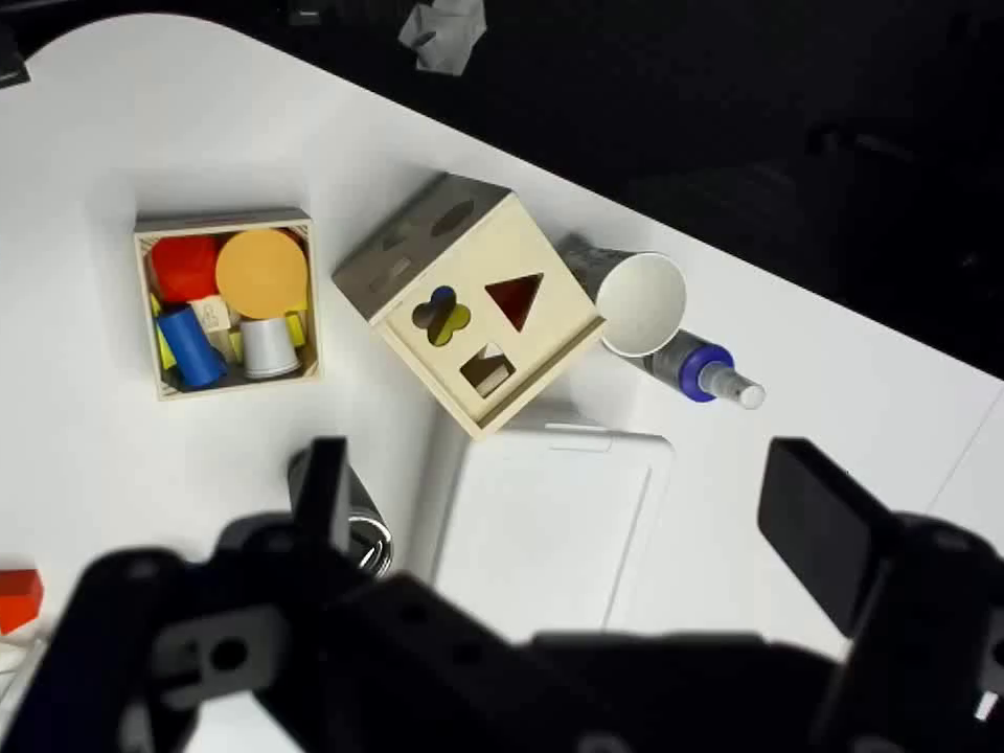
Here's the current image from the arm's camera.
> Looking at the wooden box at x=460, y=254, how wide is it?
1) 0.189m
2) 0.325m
1)
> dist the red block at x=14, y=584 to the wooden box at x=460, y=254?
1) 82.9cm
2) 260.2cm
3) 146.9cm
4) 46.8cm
4)
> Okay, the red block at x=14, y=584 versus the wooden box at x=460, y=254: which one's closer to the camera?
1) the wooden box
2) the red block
1)
